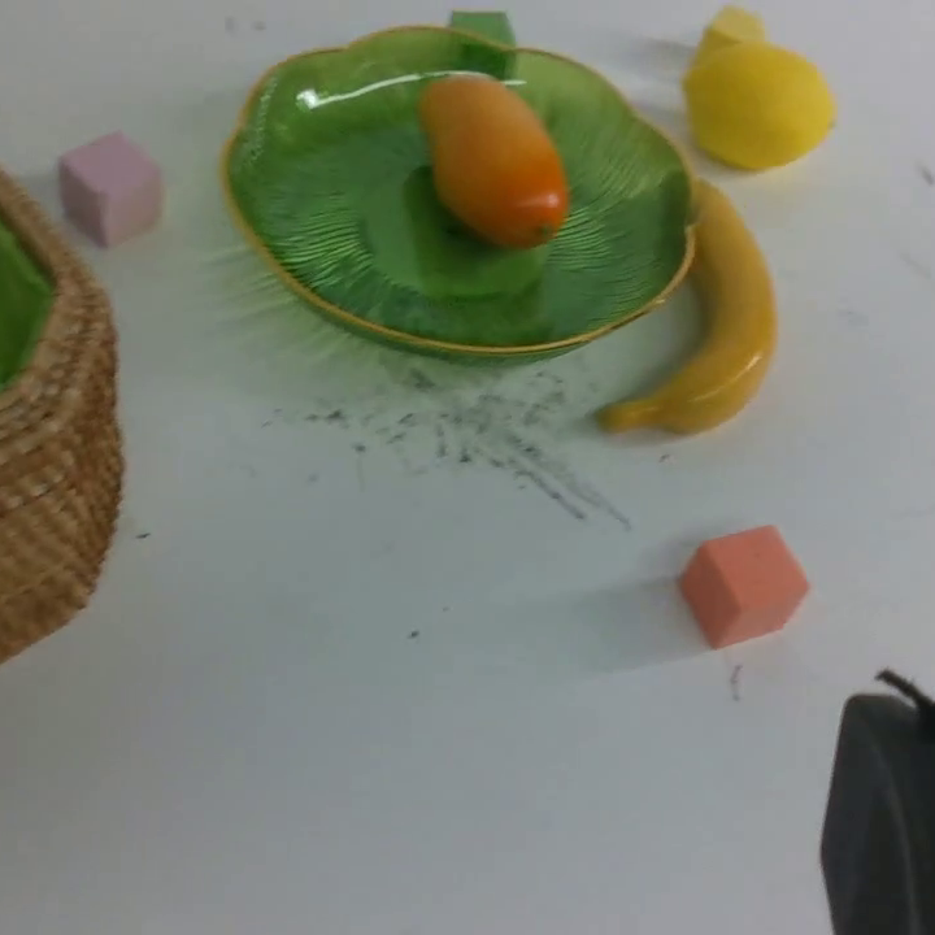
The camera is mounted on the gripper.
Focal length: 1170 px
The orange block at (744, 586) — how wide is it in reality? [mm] Something like 48 mm.
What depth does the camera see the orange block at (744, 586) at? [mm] It's about 488 mm away.
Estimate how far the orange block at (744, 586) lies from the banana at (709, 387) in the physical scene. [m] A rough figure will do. roughly 0.11 m
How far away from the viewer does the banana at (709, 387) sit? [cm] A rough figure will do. Close to 56 cm.
